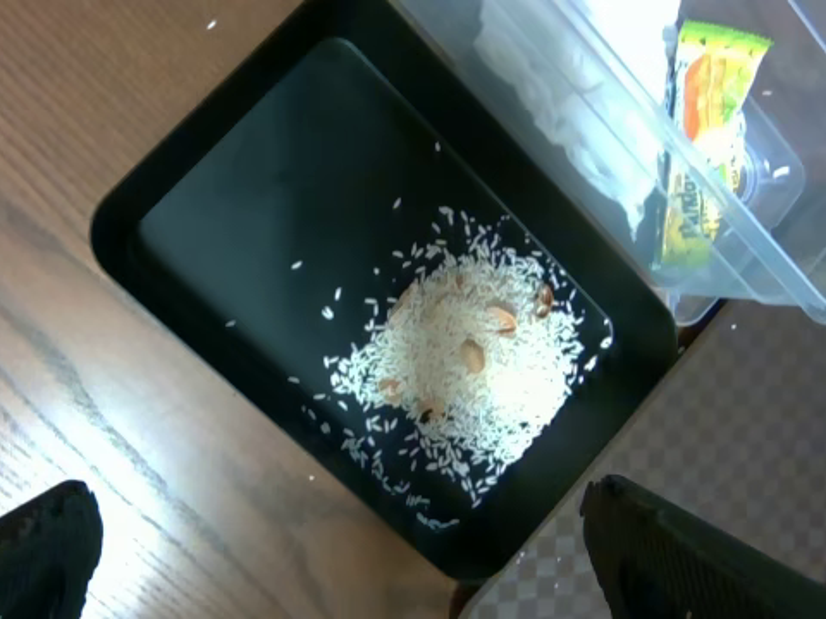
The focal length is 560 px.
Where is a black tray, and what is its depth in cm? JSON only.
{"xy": [343, 128], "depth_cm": 30.9}
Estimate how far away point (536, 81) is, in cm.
28.7
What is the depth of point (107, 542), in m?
0.293
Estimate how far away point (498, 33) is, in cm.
28.2
